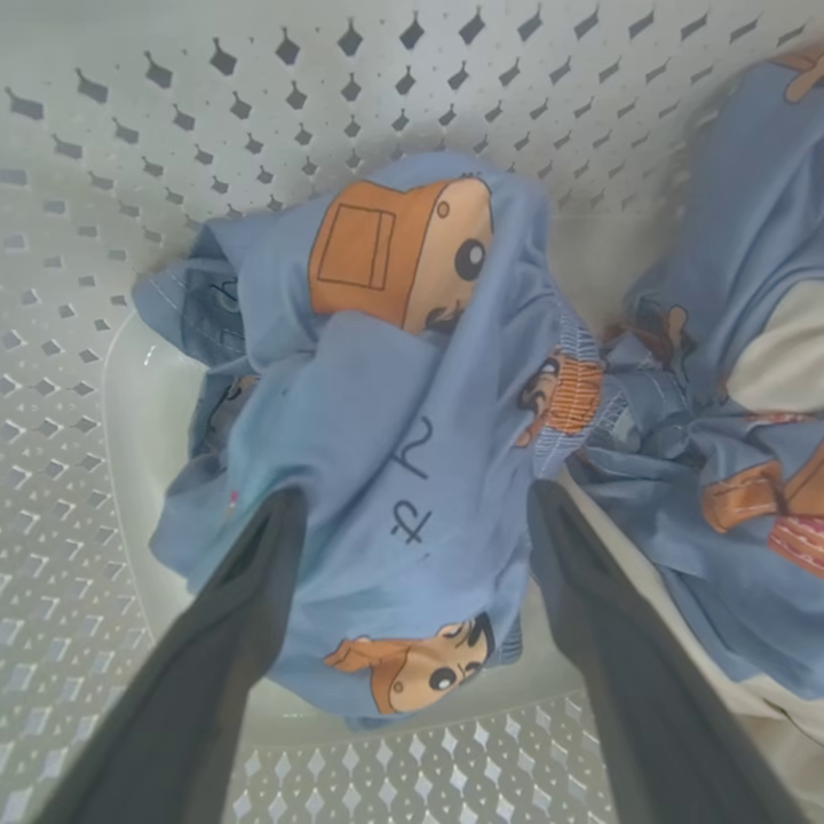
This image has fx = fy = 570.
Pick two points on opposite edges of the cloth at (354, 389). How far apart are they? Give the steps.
True size ≈ 13.1 cm
Endpoints: (296, 208), (451, 690)
Size in pixels = √((451 - 296)² + (690 - 208)²) = 506 px
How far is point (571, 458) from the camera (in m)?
0.178
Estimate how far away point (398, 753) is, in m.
0.192
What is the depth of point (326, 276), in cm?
12.7
